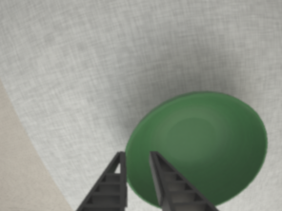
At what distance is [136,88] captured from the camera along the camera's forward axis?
251 millimetres

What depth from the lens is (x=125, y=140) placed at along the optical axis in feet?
0.925

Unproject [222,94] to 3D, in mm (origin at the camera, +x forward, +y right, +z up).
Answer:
(191, 79, 13)

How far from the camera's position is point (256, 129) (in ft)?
0.738

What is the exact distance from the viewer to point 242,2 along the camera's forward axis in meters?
0.204

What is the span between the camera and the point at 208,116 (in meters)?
0.260

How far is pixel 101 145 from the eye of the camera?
0.286 metres

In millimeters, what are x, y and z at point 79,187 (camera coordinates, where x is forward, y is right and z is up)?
(322, -106, -140)

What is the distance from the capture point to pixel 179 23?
0.219m

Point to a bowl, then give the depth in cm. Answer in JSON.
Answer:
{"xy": [199, 144], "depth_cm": 27.9}

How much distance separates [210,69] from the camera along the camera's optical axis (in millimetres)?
239
